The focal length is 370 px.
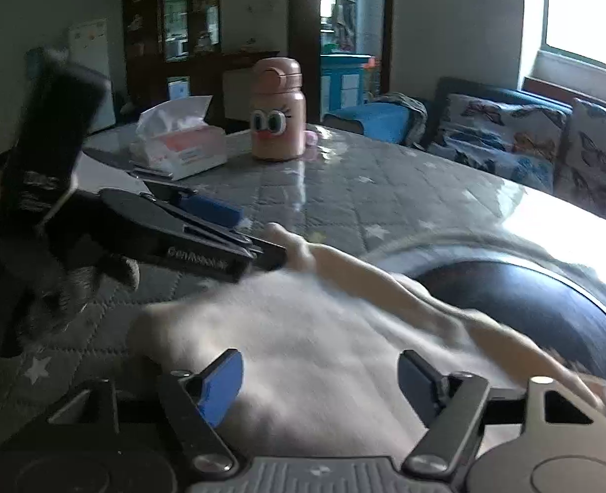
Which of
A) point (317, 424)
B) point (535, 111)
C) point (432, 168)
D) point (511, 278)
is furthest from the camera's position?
point (535, 111)

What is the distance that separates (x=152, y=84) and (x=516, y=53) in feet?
13.023

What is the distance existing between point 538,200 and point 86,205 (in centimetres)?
53.7

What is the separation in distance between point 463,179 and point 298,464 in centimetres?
52.7

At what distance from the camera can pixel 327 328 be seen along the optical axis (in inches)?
8.86

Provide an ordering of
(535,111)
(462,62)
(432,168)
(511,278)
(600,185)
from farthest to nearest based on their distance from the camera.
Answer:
(462,62)
(535,111)
(600,185)
(432,168)
(511,278)

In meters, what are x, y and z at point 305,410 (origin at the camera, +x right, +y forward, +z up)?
(0.001, 0.169, -0.081)

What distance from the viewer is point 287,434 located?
158mm

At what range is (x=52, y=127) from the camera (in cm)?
12.4

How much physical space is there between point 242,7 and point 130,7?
224.9cm

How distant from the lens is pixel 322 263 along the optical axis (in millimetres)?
273

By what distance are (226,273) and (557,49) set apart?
2754mm

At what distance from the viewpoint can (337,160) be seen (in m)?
0.552

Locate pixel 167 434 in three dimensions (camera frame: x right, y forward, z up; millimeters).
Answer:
(-29, 65, -39)

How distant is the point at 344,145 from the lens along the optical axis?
2.041 feet

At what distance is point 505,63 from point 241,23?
2.122m

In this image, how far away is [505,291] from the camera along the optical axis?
0.289 m

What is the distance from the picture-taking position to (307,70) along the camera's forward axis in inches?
104.37

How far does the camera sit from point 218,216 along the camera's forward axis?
27.3cm

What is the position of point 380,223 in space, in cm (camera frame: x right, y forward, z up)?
(8.2, 38.5, 2.5)

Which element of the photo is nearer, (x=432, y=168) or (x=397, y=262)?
(x=397, y=262)

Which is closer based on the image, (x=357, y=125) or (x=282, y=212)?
(x=282, y=212)

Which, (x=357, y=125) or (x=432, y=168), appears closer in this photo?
(x=432, y=168)
